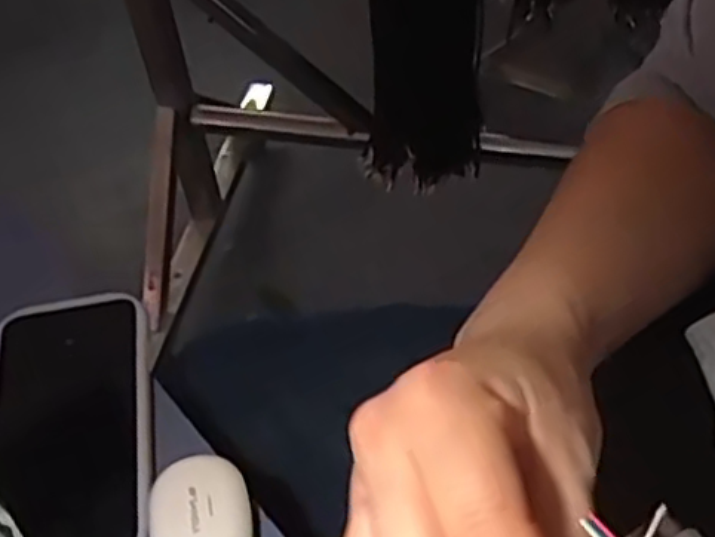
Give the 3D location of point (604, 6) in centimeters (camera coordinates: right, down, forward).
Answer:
(35.5, -37.7, 124.7)

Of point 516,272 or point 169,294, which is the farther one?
point 169,294

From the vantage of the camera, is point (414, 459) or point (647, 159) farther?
point (647, 159)

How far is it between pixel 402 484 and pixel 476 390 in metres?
0.029

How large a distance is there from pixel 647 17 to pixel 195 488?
1.049m

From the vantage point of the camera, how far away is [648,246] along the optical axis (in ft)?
0.976

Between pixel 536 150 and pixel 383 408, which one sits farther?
pixel 536 150

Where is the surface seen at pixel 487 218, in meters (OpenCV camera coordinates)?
(0.217, -0.083, 1.454)

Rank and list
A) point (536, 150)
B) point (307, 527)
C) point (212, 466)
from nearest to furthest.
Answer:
point (212, 466), point (307, 527), point (536, 150)

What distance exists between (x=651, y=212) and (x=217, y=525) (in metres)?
0.224

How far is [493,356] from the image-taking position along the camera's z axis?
0.233 m

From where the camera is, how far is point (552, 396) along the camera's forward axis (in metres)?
0.228

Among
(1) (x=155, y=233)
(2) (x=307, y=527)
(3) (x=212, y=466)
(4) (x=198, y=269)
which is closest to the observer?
(3) (x=212, y=466)

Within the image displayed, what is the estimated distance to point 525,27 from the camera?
1337 mm

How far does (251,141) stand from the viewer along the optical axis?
53.48 inches

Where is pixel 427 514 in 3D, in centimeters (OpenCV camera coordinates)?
(1.6, 5.6, 19.7)

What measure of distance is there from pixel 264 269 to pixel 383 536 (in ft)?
3.836

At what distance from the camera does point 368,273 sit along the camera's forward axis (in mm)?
1424

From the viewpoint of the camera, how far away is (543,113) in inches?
58.27

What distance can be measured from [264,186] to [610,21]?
57.5 centimetres

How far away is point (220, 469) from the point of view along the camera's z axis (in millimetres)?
398

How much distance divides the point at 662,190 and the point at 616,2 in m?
1.015

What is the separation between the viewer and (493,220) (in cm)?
145.5
